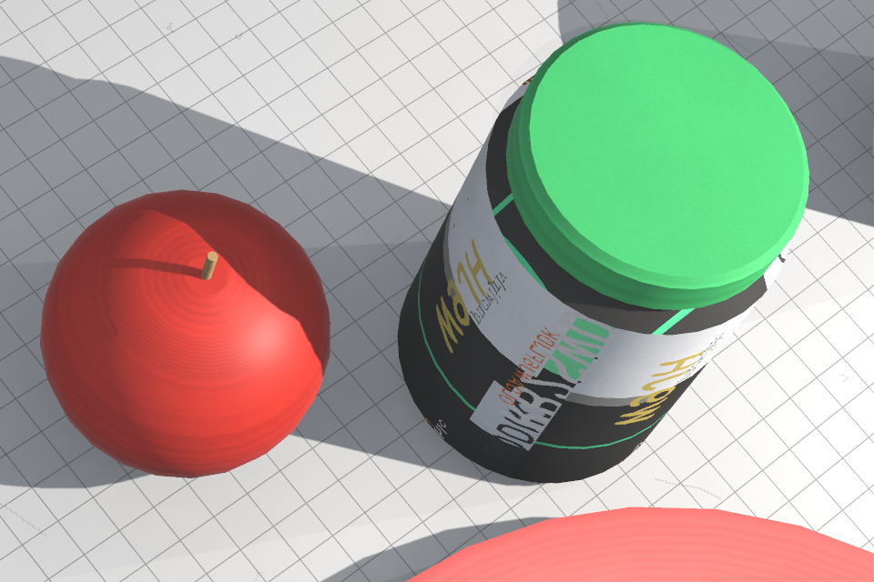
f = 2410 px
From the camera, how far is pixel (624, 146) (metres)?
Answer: 0.545 m
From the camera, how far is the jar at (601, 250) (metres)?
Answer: 0.532 m
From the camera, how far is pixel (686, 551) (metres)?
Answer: 0.619 m
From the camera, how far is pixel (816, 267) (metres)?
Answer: 0.687 m
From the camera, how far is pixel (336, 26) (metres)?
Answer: 0.685 m
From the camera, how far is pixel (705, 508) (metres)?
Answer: 0.622 m
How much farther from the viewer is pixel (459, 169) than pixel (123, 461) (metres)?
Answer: 0.088 m
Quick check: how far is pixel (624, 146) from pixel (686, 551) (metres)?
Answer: 0.126 m
